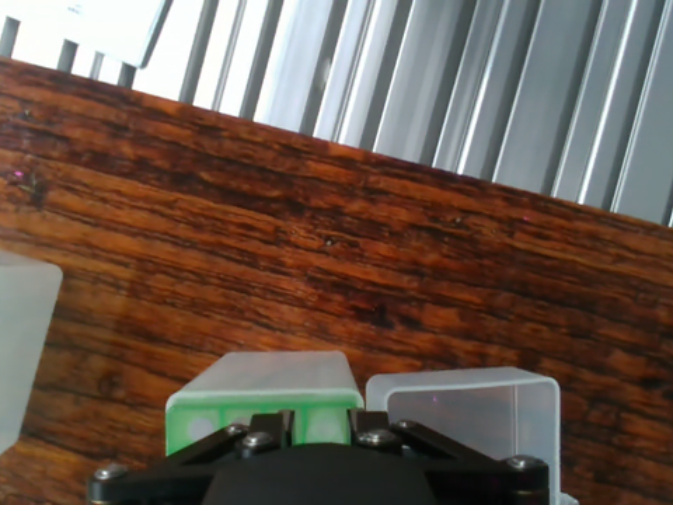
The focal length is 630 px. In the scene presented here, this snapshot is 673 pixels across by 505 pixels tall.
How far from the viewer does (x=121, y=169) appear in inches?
16.05

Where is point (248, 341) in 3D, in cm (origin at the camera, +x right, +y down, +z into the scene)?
(-5.7, 5.8, 41.1)

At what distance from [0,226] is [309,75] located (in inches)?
8.71

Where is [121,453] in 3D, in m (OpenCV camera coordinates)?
(-0.139, 0.130, 0.411)

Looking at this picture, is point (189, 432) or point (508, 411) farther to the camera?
point (508, 411)

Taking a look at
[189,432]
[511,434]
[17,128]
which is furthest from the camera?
[17,128]

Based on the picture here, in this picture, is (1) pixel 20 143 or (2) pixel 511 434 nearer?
(2) pixel 511 434

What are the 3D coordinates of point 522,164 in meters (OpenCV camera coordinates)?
(0.121, -0.057, 0.414)

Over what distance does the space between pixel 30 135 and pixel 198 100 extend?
11.0 centimetres

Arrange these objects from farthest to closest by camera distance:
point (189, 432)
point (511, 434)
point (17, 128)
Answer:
point (17, 128), point (511, 434), point (189, 432)

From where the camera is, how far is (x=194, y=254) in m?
0.409

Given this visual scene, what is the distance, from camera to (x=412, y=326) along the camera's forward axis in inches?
16.20

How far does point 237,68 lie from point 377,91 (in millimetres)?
92

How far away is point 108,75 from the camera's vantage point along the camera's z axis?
0.408m

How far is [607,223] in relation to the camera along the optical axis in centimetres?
41.3

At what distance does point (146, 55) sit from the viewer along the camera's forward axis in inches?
16.03

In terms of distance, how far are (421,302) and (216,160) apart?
0.529 feet

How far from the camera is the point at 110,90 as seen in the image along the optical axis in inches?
16.01

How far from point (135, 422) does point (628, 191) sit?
35.4 centimetres

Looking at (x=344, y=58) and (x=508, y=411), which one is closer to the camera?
(x=508, y=411)

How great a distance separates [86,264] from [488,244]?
26.0 centimetres

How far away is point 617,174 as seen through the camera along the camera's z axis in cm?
41.6

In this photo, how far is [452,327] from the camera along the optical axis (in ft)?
1.351
